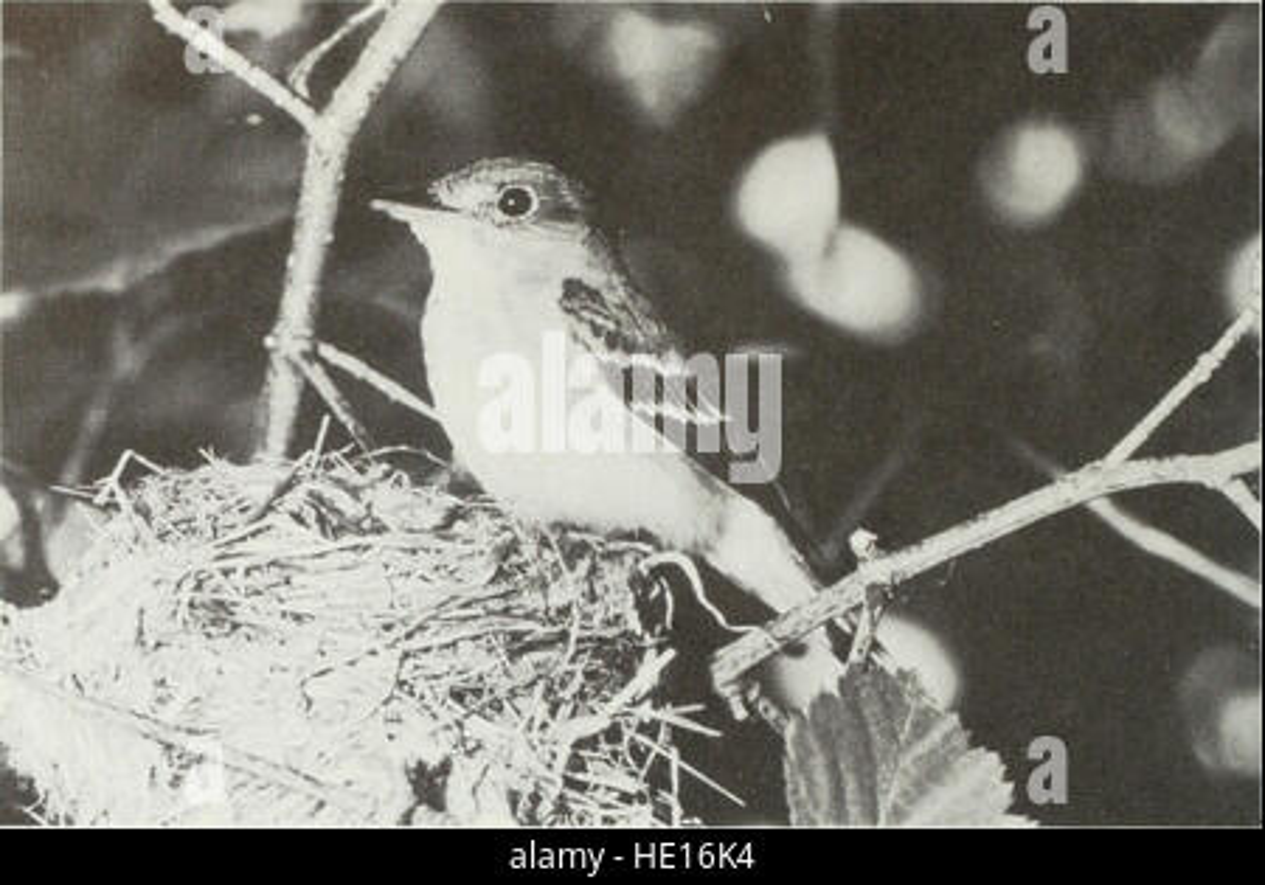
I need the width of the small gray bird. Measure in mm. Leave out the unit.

45

